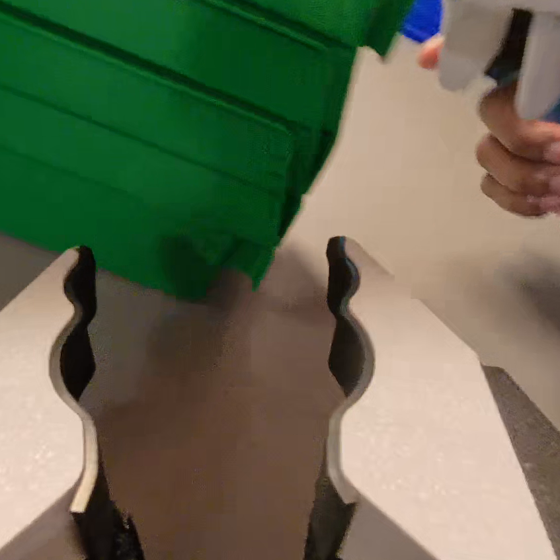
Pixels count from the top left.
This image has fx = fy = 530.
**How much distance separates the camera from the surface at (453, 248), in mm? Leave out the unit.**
366

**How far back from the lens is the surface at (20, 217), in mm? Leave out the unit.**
211

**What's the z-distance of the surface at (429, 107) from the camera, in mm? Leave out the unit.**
516

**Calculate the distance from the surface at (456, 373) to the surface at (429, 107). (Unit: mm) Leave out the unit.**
466

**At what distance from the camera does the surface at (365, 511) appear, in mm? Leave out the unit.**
69

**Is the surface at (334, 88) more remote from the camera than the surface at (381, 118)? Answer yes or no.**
No

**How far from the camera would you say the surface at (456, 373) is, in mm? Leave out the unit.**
94

